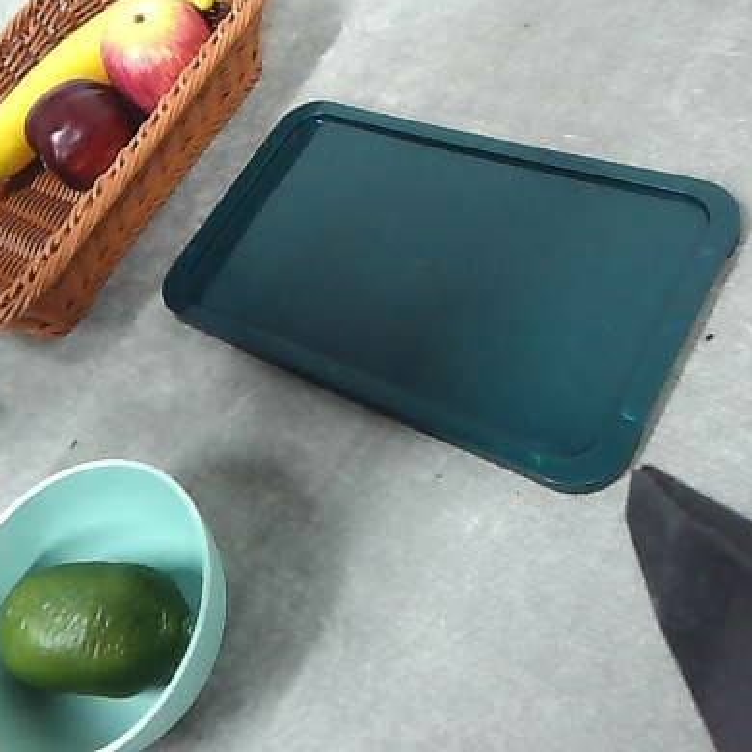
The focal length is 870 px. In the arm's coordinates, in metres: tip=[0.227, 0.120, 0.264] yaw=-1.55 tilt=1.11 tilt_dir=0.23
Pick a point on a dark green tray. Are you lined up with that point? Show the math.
Dark green tray: at (465, 278)
Where the gripper would land if lowered straight down: below the image
Error right in the image ≈ -0.009 m
Error up in the image ≈ 0.218 m
Image right, in the arm's axes = (cos(yaw), sin(yaw)) = (cos(-1.55), sin(-1.55)) = (0.021, -1.000)
Image up, in the arm's axes = (-sin(yaw), cos(yaw)) = (1.000, 0.021)
Move = error right * image right + error up * image up = -0.009 * (0.021, -1.000) + 0.218 * (1.000, 0.021) = (0.218, 0.014) m
New position = tip + move = (0.227, 0.120) + (0.218, 0.014) = (0.445, 0.134) m
Distance to move = sqrt(0.218^2 + 0.014^2) = 0.218 m
Lined up (within 0.02 m)? 0.218 >= 0.02, so no
